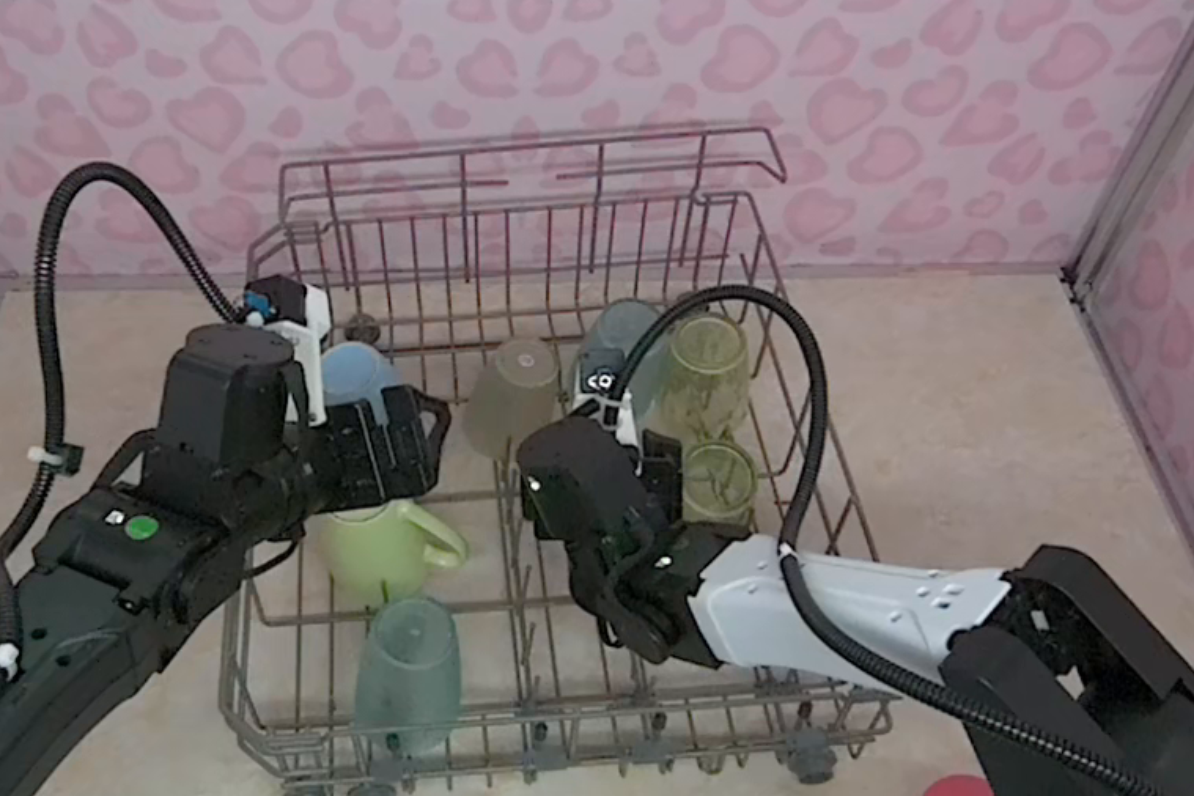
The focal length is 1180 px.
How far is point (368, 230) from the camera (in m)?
1.067
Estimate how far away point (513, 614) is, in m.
0.947
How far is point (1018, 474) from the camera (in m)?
1.076
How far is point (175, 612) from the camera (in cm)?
56.3
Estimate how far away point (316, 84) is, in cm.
108.5
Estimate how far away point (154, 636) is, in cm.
54.8
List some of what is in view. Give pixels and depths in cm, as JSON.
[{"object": "green transparent plastic cup", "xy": [707, 384], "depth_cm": 100.5}]
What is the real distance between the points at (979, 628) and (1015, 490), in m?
0.610
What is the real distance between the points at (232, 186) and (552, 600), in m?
0.523
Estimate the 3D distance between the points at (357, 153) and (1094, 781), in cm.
84.5
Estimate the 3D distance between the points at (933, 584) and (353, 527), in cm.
43.9
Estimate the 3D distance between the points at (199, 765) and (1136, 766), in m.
0.652
